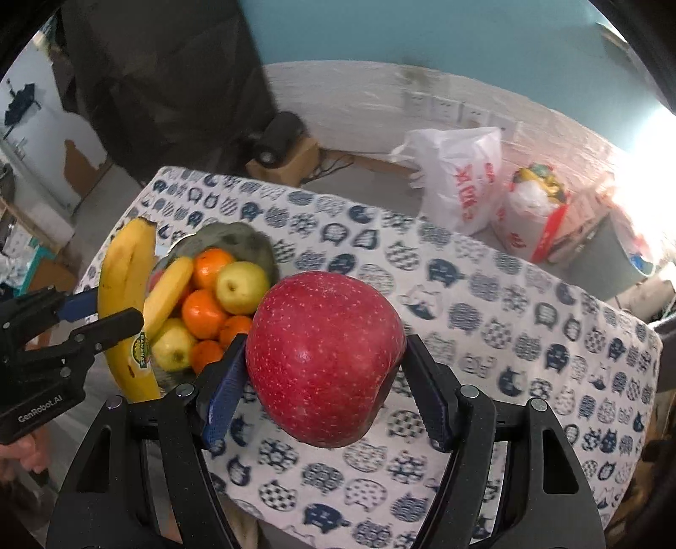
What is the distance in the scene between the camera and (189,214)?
1.453 feet

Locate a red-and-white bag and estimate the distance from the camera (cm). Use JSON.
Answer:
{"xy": [532, 220], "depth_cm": 45.7}

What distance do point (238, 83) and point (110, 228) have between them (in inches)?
50.19

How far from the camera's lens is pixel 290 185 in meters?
0.90

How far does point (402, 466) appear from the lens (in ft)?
0.68

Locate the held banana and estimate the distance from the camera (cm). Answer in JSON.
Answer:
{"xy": [127, 296], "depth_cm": 12.9}

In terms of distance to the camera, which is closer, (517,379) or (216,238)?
(517,379)

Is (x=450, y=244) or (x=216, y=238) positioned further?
(x=216, y=238)

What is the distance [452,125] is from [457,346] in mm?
665

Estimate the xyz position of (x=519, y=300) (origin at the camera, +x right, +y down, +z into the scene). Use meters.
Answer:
(0.233, 0.032, 0.252)

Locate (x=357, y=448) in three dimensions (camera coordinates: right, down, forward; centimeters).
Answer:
(3.1, 18.0, 22.2)

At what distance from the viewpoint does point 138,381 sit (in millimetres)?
139

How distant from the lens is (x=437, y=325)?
27.0 cm

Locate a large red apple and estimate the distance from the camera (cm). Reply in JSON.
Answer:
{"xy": [323, 359], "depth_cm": 8.1}

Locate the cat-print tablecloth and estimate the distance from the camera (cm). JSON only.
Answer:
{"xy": [486, 296], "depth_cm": 26.6}

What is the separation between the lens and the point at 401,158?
64.7 centimetres

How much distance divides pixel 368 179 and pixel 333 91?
1.140 feet

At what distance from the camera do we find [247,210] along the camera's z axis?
1.318 ft

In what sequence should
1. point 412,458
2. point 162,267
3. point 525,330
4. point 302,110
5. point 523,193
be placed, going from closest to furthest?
point 412,458, point 525,330, point 162,267, point 523,193, point 302,110

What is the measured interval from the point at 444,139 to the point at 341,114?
1.275ft

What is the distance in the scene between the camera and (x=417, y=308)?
279 mm
